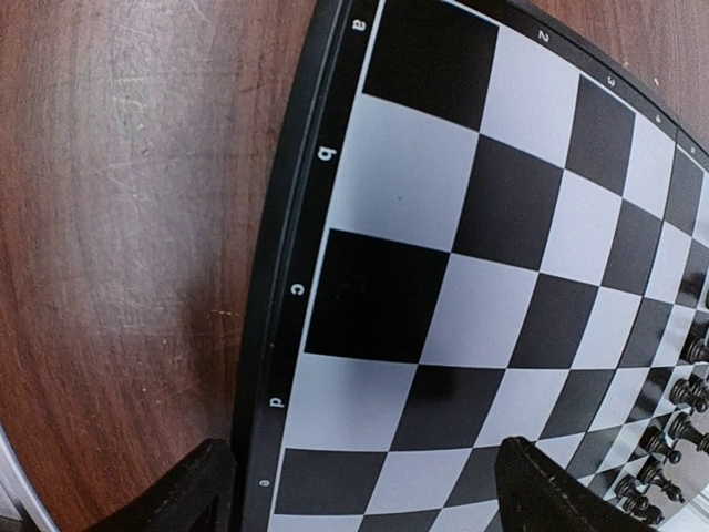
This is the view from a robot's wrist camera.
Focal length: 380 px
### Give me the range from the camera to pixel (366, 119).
approx. 8.2 cm

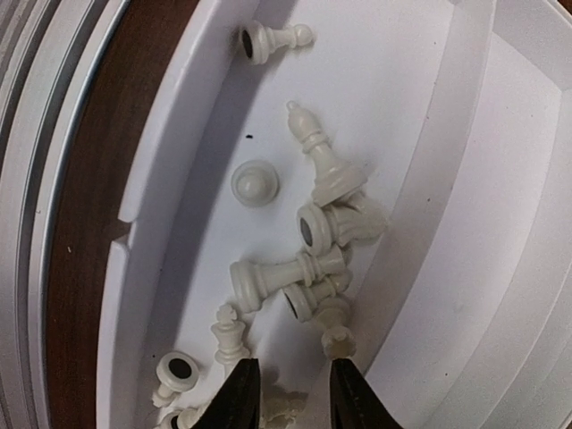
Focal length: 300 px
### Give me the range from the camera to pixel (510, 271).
approx. 12.3 cm

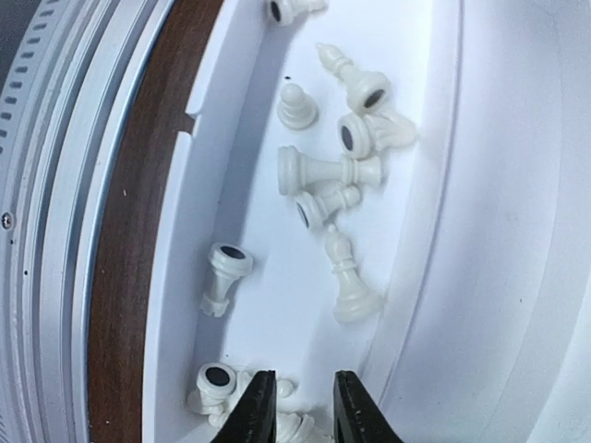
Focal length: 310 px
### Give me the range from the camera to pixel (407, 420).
approx. 12.4 cm

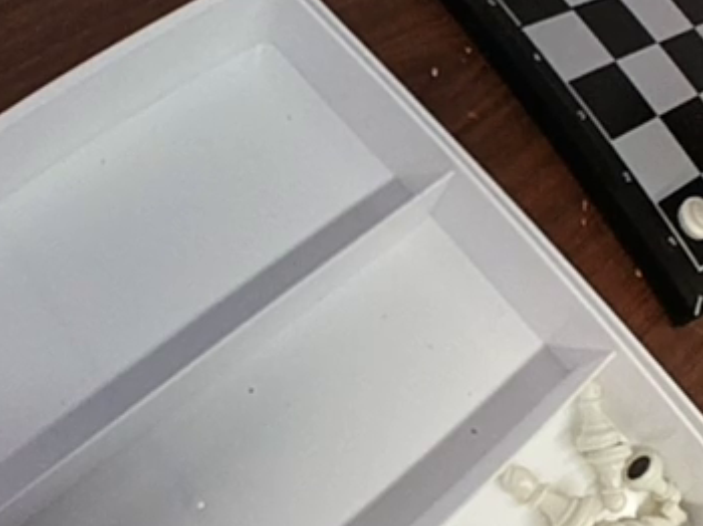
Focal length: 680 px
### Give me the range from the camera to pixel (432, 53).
approx. 28.1 cm

